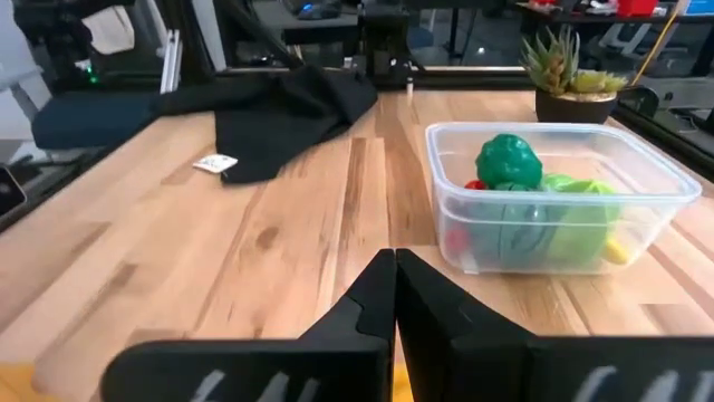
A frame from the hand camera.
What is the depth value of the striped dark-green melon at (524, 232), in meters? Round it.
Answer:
~0.24 m
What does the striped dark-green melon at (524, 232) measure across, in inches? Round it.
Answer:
~2 in
